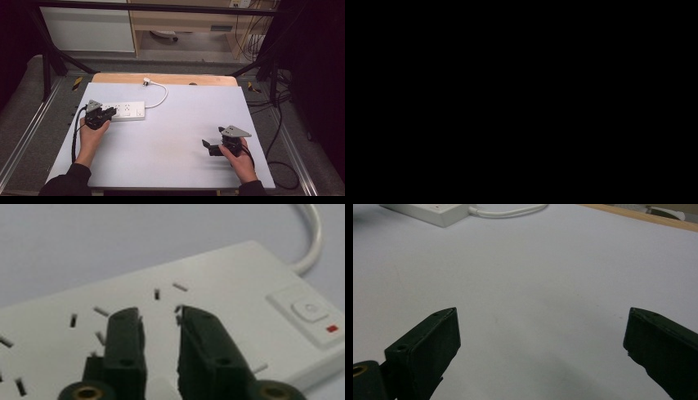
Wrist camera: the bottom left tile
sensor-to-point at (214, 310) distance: 18 centimetres
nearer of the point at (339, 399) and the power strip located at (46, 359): the power strip located at (46, 359)
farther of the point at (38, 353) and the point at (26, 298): the point at (26, 298)
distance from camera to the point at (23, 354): 14 centimetres
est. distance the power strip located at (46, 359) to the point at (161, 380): 5 centimetres
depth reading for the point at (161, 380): 14 centimetres
